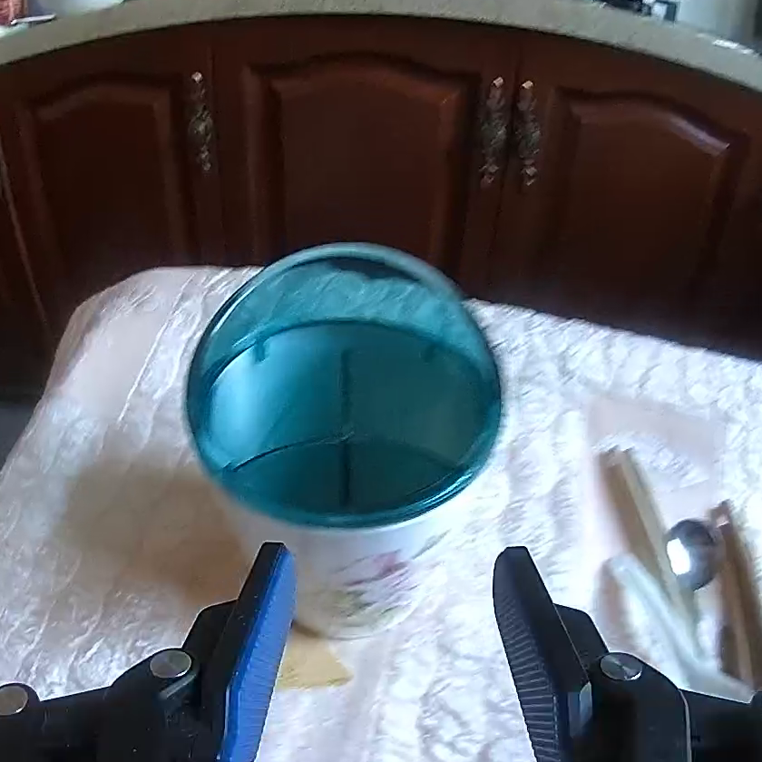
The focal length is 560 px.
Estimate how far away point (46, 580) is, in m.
0.25
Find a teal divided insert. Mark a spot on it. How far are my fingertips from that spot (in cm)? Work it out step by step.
Where the fingertips would meet: at (389, 575), depth ≈ 13.1 cm
Teal divided insert: at (346, 415), depth ≈ 24.4 cm
Forward = object depth − fingertip depth = 24.4 − 13.1 = 11.3 cm
Right of the fingertips ≈ -1.9 cm
Down from the fingertips ≈ -4.1 cm
Total distance = √(forward² + right² + down²) = √(11.3² + (-1.9)² + (-4.1)²) = 12.2 cm
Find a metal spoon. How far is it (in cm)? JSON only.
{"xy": [691, 551], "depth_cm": 27.8}
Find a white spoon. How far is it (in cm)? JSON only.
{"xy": [649, 607], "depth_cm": 26.6}
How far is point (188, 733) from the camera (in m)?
0.07
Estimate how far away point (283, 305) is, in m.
0.23
